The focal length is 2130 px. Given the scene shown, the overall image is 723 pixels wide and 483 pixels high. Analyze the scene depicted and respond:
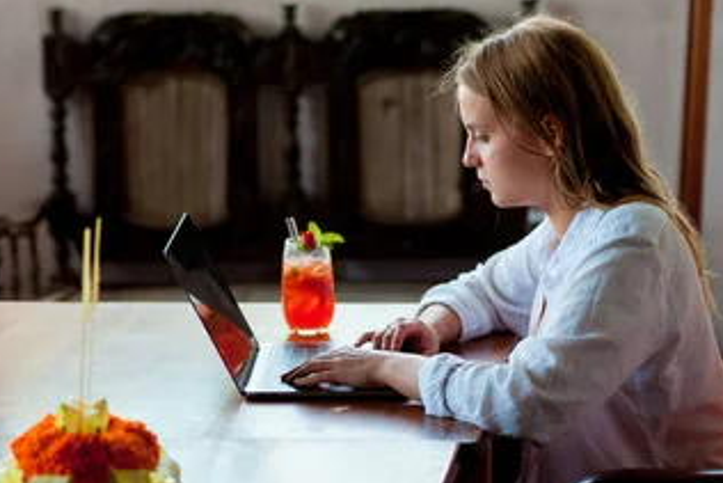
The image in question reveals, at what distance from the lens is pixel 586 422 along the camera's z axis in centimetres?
269

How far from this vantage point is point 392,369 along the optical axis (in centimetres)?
267

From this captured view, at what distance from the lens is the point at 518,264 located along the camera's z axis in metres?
3.06

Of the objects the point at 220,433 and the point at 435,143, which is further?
the point at 435,143

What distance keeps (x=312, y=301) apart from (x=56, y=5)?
8.76ft

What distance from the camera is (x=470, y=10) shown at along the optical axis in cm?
546

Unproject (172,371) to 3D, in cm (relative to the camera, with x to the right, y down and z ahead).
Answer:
(-26, 18, 289)

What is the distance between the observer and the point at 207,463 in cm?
235

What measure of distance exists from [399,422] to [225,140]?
9.57ft

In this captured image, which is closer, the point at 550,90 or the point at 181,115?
the point at 550,90

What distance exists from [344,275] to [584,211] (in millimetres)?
2812

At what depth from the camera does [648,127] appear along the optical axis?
214 inches

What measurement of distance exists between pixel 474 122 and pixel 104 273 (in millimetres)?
2896

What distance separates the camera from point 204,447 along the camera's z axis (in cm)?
242

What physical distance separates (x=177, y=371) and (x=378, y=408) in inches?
14.4

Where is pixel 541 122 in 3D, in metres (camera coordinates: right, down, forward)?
(0.23, -0.15, 2.70)

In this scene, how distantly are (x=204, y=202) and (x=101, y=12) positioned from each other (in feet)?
1.84

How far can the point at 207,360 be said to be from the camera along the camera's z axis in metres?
2.96

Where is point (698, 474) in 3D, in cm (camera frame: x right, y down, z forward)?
(40, 28, 252)

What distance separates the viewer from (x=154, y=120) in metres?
5.42

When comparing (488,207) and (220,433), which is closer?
(220,433)
